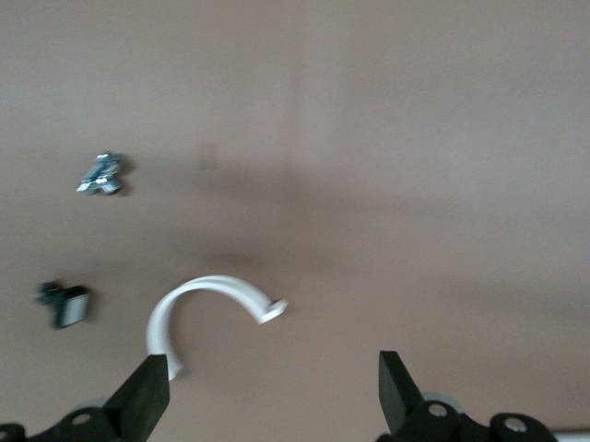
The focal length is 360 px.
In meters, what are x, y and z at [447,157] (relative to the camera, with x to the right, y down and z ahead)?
(0.157, -0.070, 0.373)

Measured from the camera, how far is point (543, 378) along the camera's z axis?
1.319ft

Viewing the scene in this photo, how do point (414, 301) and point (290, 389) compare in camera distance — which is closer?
point (414, 301)

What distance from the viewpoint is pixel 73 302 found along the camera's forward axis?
1.468 feet

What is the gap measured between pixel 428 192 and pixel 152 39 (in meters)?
0.348

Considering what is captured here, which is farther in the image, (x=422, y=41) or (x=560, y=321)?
(x=560, y=321)

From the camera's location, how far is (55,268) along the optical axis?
46.9cm

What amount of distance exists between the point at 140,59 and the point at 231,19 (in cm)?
11.4

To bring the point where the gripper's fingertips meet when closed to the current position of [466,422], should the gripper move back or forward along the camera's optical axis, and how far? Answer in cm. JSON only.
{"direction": "back", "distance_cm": 6.1}

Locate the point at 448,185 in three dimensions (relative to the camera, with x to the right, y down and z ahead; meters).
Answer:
(0.160, -0.042, 0.378)

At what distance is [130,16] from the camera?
39.3cm

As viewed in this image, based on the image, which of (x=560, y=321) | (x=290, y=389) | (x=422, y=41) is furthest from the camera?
(x=290, y=389)

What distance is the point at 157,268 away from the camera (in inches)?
17.61

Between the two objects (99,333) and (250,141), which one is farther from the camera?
(99,333)

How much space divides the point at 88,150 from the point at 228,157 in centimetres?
17.8

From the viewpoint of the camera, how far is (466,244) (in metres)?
0.387

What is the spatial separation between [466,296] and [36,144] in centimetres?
54.5

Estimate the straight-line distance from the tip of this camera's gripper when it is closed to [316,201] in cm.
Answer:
25.6

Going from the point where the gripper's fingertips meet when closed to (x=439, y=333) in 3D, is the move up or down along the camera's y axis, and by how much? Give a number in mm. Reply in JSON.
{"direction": "down", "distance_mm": 63}

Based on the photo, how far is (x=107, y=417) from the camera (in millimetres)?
106

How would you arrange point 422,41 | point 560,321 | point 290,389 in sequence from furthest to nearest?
point 290,389
point 560,321
point 422,41

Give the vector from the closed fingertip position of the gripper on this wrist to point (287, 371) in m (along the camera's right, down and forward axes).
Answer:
(-0.003, 0.122, 0.284)

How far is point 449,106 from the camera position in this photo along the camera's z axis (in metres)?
0.364

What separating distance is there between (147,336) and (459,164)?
435 millimetres

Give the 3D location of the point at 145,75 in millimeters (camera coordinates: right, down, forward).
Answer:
(-174, -171, 403)

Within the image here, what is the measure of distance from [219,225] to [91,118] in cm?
19.9

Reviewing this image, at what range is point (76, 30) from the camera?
15.94 inches
